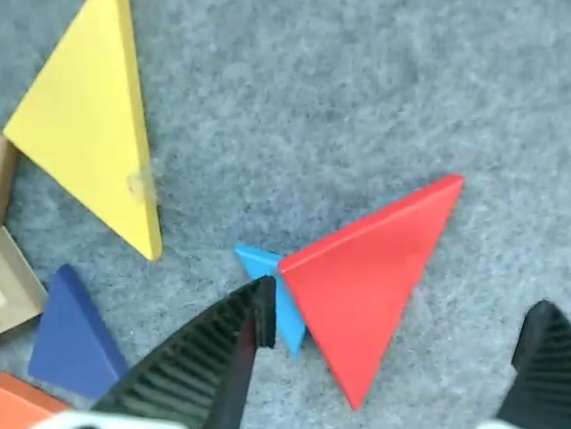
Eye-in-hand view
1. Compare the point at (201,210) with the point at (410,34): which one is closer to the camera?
The point at (410,34).
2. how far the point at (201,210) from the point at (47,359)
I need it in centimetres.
About 8.4 cm.
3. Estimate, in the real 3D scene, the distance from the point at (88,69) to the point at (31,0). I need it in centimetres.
About 3.4 cm.
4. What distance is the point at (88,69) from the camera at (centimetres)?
About 14.5 cm.
